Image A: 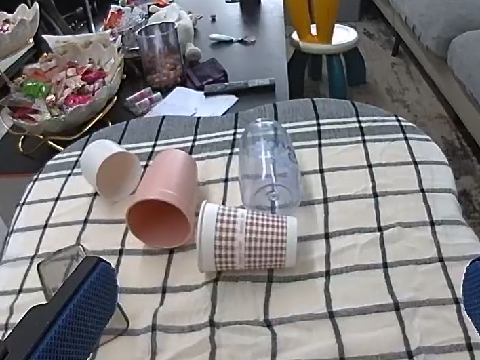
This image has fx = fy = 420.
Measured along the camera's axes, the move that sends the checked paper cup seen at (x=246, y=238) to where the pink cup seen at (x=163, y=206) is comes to 98 mm left, 19 mm up and 60 mm forward.
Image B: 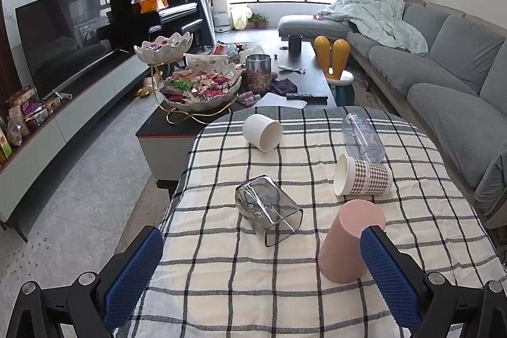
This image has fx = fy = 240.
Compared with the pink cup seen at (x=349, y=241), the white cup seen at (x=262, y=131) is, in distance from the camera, farther.
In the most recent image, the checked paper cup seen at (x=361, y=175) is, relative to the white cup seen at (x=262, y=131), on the right.
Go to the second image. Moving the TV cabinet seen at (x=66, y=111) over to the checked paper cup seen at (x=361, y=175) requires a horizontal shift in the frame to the right.
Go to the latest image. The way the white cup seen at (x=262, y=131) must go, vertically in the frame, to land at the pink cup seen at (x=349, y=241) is down.
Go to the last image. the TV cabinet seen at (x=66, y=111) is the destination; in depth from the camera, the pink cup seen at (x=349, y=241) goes farther
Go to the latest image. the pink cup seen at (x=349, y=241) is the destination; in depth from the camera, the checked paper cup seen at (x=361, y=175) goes closer
